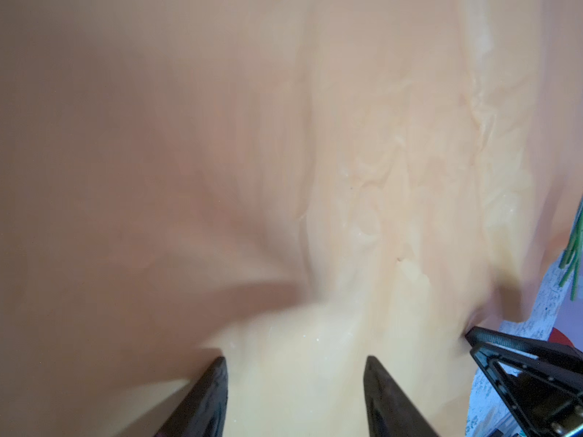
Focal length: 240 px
Q1. The surface at (462, 50) is less than 30 centimeters from camera, true? Yes or no?
A1. Yes

Q2. How much distance separates the camera from the surface at (552, 140)?
A2. 20.7 centimeters, roughly.

Q3. checking depth order, the surface at (143, 175) or the surface at (535, 47) nearer the camera?
A3. The surface at (143, 175), I think.

Q4. Find the distance between the surface at (313, 130) and the camera.
A4. I'd say 9.1 centimeters.

